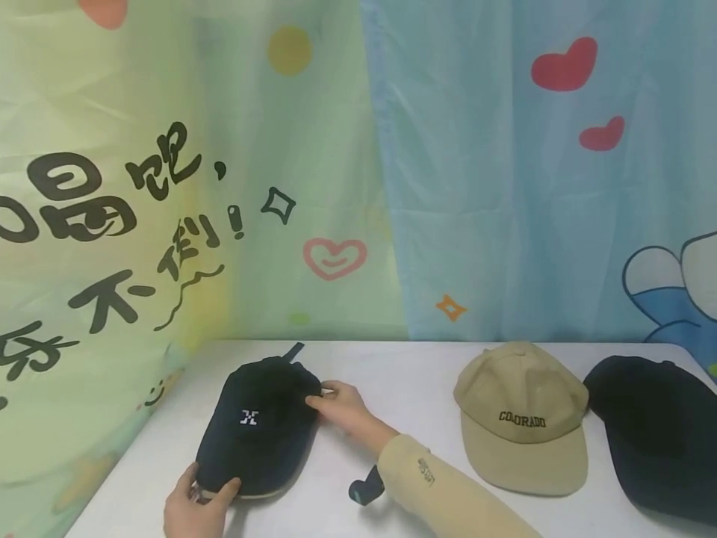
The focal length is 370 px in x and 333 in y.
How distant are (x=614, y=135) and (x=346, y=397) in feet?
1.88

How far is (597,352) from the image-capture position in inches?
26.76

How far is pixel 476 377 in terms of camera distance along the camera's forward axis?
609mm

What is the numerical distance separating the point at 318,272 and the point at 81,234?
1.206ft

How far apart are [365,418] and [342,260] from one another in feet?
1.03

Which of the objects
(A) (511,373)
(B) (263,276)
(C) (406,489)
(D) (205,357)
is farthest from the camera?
(D) (205,357)

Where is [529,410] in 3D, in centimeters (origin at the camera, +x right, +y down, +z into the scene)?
(25.3, 23.3, 53.7)

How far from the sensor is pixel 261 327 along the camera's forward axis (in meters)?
0.82

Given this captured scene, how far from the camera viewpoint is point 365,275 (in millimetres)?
722

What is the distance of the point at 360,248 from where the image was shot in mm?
695

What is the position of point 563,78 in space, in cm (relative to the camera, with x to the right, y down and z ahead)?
(26.6, -27.5, 47.0)

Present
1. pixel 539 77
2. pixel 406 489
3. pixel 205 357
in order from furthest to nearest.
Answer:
1. pixel 205 357
2. pixel 539 77
3. pixel 406 489

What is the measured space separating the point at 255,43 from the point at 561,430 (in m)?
0.76

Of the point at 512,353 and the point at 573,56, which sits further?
the point at 512,353

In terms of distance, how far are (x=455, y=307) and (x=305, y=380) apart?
0.32 m

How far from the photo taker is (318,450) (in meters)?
0.60

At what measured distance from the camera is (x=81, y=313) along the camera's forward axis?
0.53 meters

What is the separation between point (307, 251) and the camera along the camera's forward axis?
695 mm

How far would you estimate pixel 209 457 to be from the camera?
1.867ft

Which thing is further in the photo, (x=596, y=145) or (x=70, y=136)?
(x=596, y=145)

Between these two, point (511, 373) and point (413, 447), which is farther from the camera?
point (511, 373)

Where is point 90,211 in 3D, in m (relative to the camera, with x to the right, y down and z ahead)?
(-0.345, -0.082, 0.486)

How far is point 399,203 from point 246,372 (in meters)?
0.42
